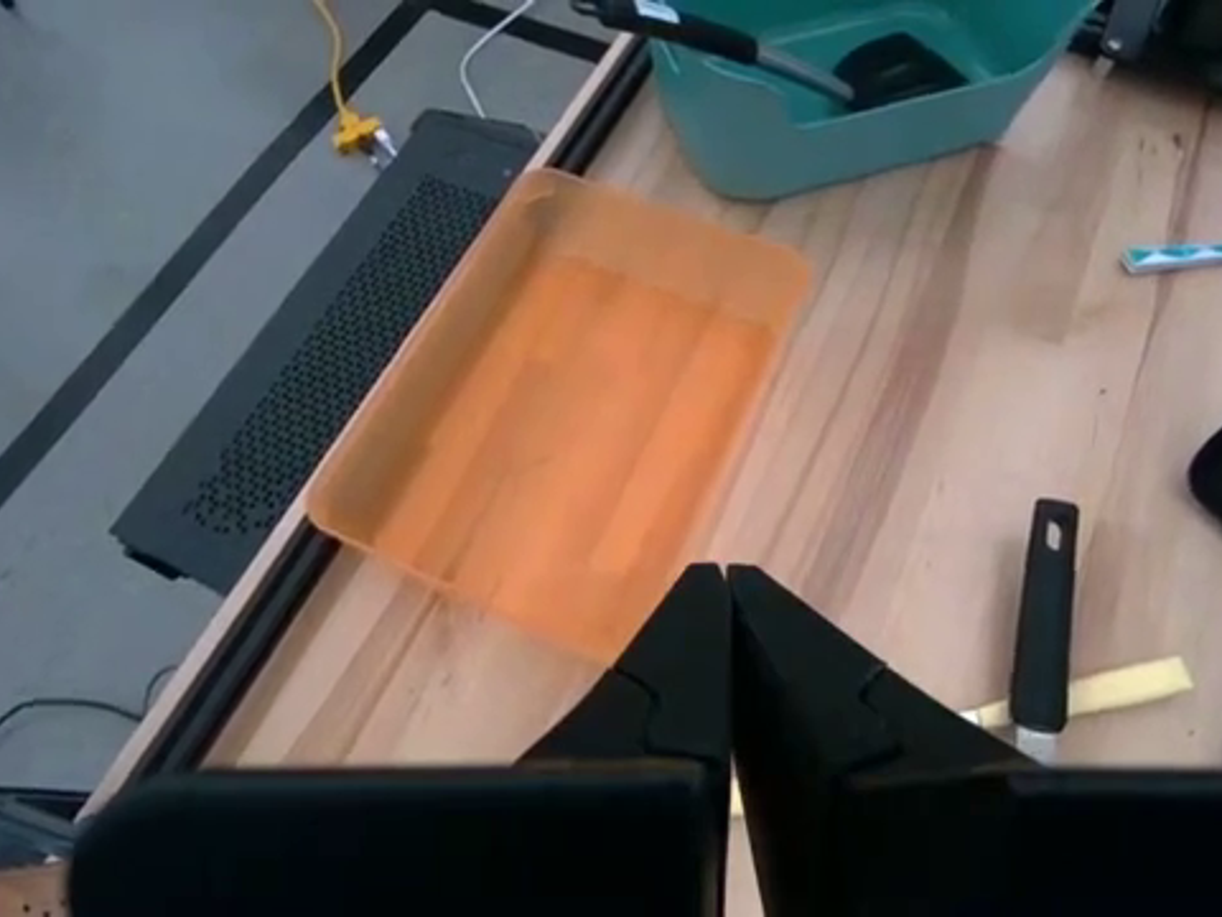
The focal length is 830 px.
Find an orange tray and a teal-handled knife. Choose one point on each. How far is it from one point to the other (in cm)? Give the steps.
Orange tray: at (523, 475), depth ≈ 48.7 cm
Teal-handled knife: at (1149, 258), depth ≈ 53.4 cm
Difference in the image plane ≈ 42.5 cm
Depth difference = 53.4 - 48.7 = 4.7 cm
Distance = √(difference in the image plane² + depth difference²) = √(42.5² + 4.7²) = 42.8 cm
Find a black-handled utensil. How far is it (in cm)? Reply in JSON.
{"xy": [1037, 701], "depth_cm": 40.1}
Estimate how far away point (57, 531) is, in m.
1.386
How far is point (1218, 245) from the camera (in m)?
0.544
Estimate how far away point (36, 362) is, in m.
1.532
